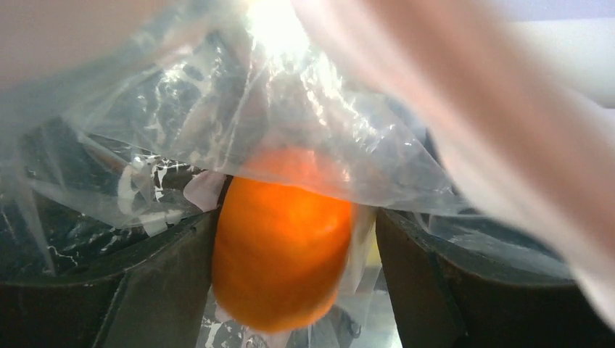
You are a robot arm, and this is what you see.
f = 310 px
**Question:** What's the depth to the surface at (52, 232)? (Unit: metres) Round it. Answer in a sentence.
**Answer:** The surface at (52, 232) has a depth from the camera of 0.09 metres.

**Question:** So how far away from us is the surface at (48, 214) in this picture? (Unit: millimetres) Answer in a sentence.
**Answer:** Along the camera's viewing axis, the surface at (48, 214) is 91 millimetres out.

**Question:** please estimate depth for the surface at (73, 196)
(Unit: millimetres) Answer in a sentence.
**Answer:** The surface at (73, 196) appears at a camera distance of 96 millimetres.

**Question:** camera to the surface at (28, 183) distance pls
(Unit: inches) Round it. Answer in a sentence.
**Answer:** Measured from the camera, the surface at (28, 183) is 3 inches away.

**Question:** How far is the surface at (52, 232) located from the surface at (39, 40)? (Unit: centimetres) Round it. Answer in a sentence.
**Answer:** The surface at (52, 232) and the surface at (39, 40) sit about 5 centimetres from each other.

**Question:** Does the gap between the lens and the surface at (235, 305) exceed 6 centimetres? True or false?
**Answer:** True.

